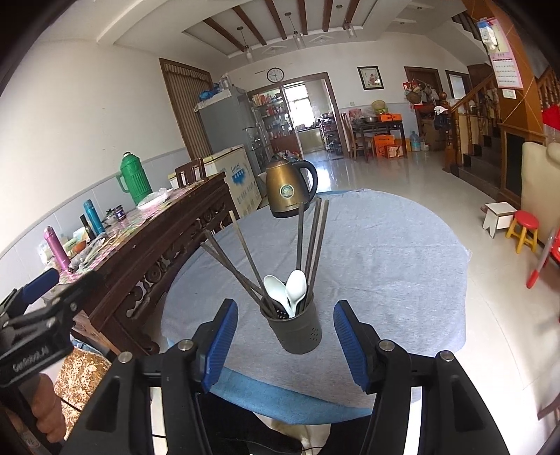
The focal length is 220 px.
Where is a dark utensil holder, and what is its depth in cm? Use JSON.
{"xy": [300, 334], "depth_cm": 29.9}
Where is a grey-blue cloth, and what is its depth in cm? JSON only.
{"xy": [389, 258], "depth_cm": 46.1}
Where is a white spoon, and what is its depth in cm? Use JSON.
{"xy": [296, 285], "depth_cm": 30.9}
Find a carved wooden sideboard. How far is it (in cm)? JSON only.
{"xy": [140, 271], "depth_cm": 54.3}
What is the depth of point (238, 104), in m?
2.565
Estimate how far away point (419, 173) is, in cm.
256.5
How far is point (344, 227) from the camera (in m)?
0.638
